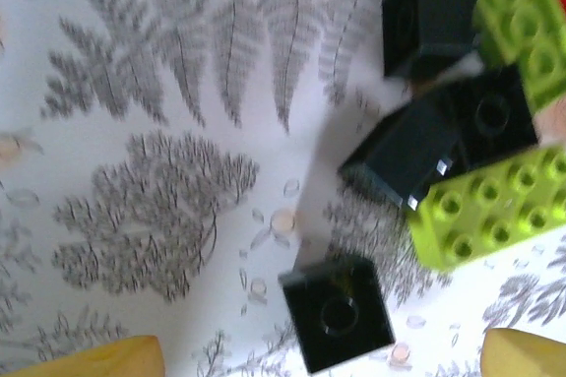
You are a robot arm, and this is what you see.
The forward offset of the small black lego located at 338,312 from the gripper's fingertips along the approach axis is 3.0 cm.
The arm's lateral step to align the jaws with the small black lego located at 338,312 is 0.6 cm to the right.
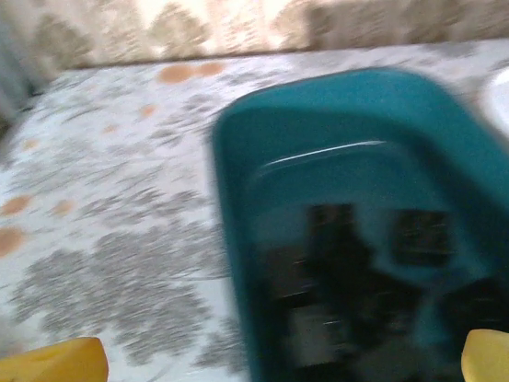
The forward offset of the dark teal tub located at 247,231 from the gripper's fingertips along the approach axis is 14.7 cm.
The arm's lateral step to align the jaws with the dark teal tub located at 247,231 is 2.2 cm to the left.
